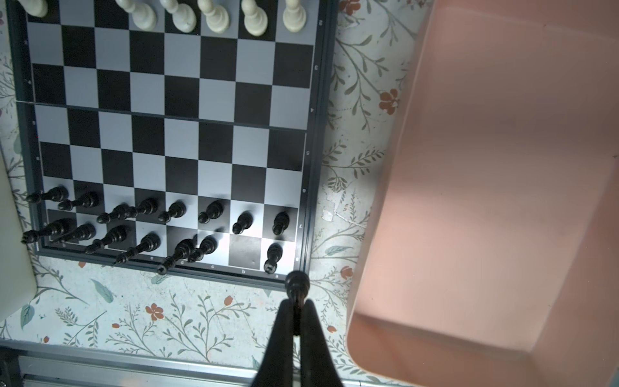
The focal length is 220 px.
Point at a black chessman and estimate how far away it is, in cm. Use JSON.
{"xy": [183, 249], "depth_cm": 17.8}
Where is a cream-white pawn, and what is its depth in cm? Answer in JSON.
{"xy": [218, 18], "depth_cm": 14.6}
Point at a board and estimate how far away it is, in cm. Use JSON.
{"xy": [164, 114], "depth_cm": 16.7}
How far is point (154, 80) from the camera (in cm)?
16.4
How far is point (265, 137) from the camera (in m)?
0.164
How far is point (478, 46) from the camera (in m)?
0.160
